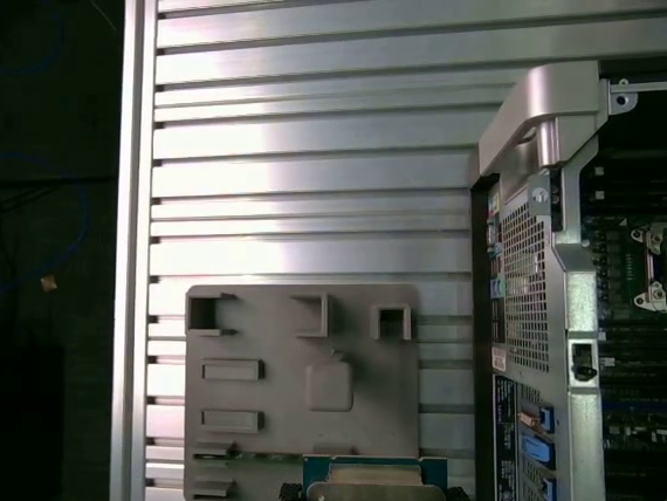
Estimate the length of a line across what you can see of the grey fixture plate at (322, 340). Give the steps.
True size ~ 21.3 cm
Edges: (186, 396), (418, 396)
Apparent size = 418 - 186 = 232 px
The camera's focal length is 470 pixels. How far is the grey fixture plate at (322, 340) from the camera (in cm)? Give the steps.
Depth = focal length * true size / apparent size = 470 * 21.3 / 232 = 43.2 cm
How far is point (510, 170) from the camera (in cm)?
32.8
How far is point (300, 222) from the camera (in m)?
0.44
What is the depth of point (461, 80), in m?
0.43
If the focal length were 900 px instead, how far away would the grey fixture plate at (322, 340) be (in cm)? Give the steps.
Depth = focal length * true size / apparent size = 900 * 21.3 / 232 = 82.6 cm
